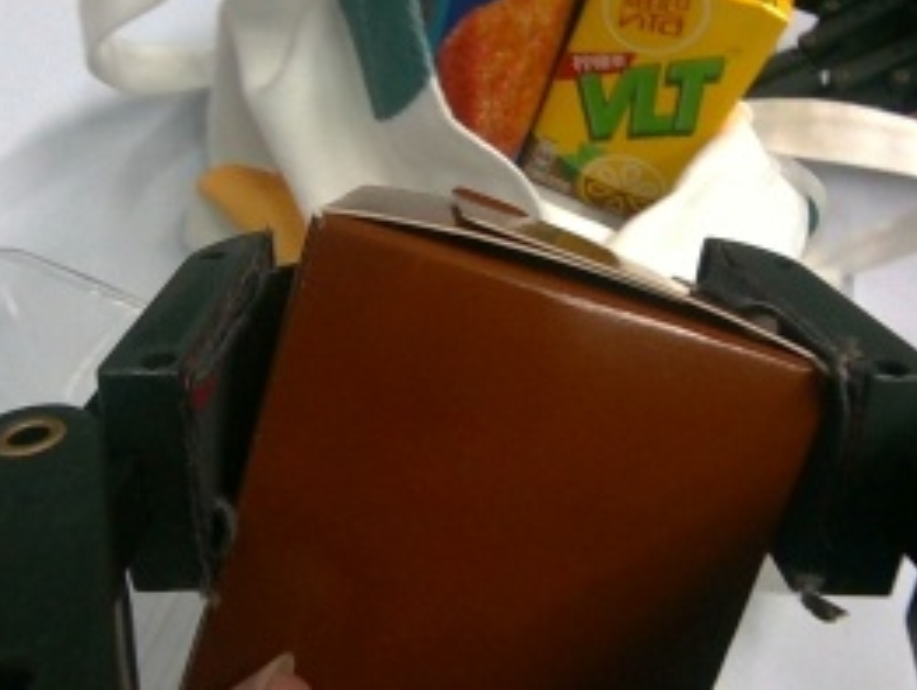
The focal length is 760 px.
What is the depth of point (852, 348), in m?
0.077
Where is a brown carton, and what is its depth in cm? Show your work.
Location: (516, 464)
Edge pixels: (254, 446), (746, 585)
Apparent size = sqrt((746 - 254)**2 + (585 - 446)**2) = 511 px
True size ~ 5.3 cm
Distance = focal length * true size / apparent size = 760 * 5.3 / 511 = 7.9 cm
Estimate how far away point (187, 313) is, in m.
0.084
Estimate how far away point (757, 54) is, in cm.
25.3
